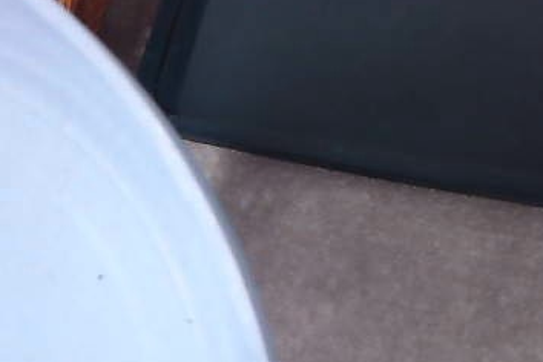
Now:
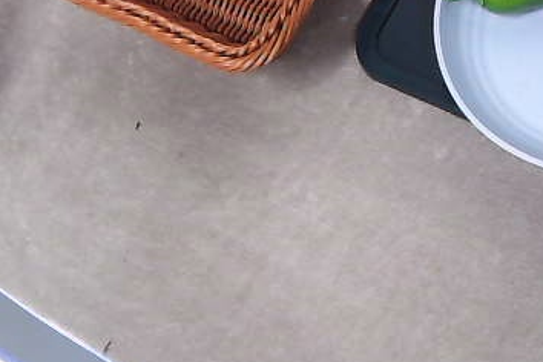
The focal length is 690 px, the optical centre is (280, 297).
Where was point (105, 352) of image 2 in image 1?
out of view
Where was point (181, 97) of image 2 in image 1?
out of view
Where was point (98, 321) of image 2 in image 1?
out of view
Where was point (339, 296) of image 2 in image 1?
out of view
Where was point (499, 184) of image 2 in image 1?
[314, 222]
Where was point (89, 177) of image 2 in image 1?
out of view
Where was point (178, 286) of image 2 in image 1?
out of view
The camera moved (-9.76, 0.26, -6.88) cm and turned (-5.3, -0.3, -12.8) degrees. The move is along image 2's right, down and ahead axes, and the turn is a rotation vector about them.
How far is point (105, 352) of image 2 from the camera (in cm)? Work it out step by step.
In image 1: out of view, so can't triangulate
Depth by eye ≈ 46.8 cm
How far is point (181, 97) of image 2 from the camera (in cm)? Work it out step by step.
In image 1: out of view, so can't triangulate
Depth by eye ≈ 48.5 cm
